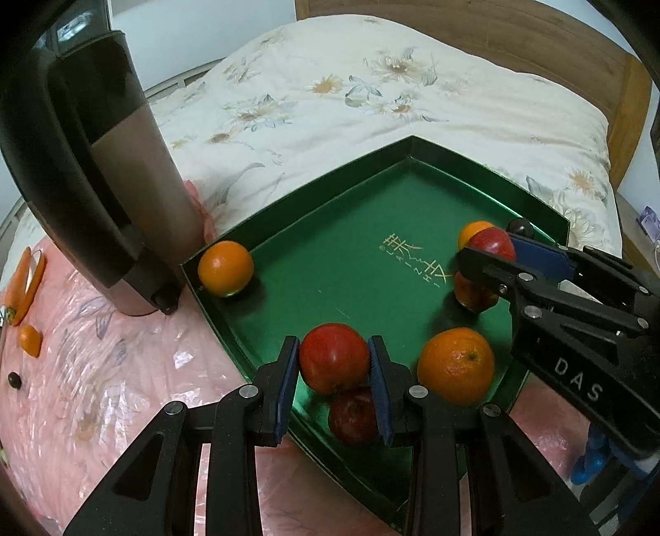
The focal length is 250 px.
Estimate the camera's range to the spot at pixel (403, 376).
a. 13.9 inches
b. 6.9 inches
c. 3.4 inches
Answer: c
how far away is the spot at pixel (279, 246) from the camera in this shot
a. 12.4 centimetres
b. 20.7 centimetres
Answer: b
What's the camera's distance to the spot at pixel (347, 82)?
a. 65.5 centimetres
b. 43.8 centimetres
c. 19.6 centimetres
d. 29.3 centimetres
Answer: b
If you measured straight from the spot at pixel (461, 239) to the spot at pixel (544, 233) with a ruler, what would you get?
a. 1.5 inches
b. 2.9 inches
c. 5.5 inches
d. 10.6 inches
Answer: c
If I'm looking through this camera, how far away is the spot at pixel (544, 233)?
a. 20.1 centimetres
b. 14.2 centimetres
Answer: a
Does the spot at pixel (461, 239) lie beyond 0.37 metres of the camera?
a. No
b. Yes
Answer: a
